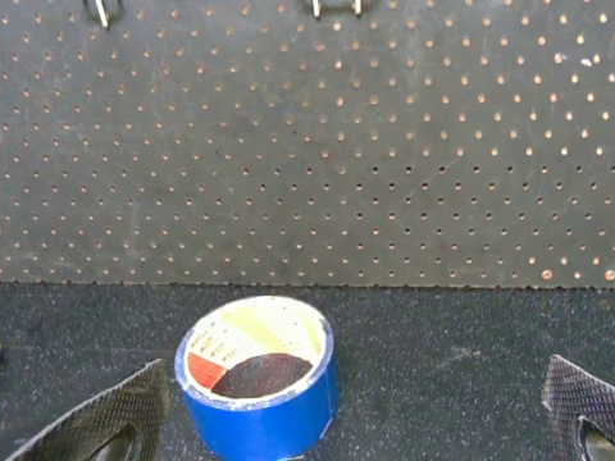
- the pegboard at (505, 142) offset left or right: 11 cm to the right.
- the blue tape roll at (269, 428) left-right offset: 5 cm to the left.
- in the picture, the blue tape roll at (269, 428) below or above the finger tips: Below.
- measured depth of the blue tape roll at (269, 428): 22 cm.
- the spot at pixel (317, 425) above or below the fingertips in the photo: Below.
